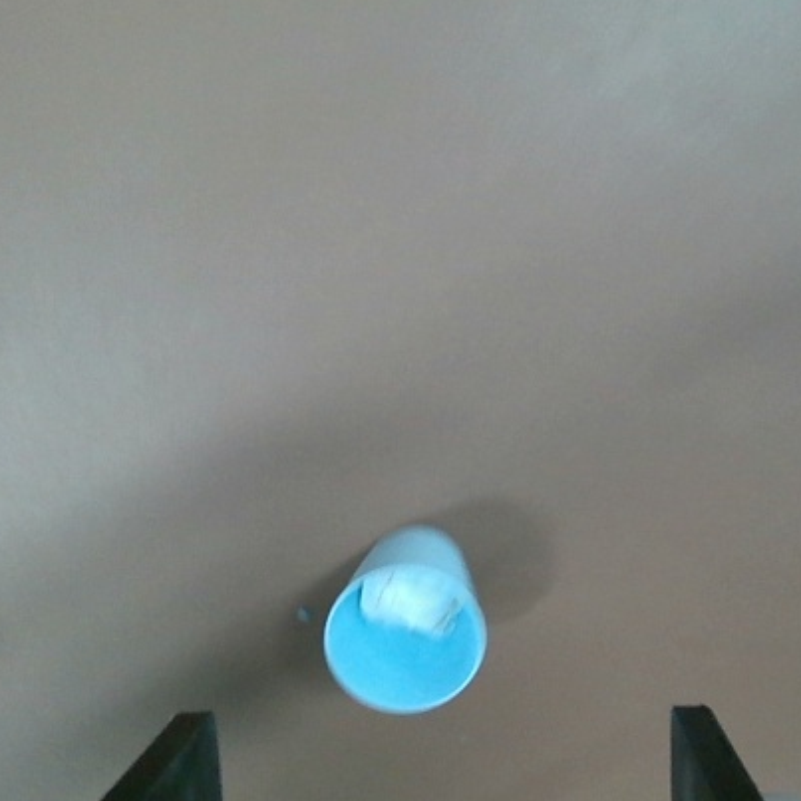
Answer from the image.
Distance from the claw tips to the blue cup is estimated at 25.5cm.
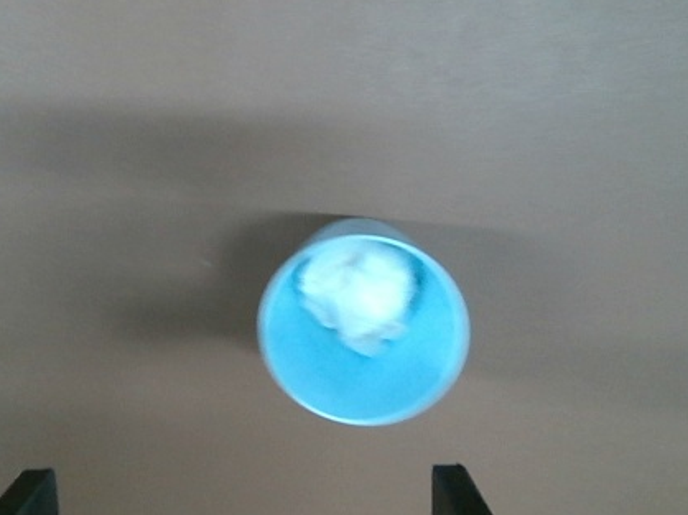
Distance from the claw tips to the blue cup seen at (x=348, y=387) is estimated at 11.4cm.
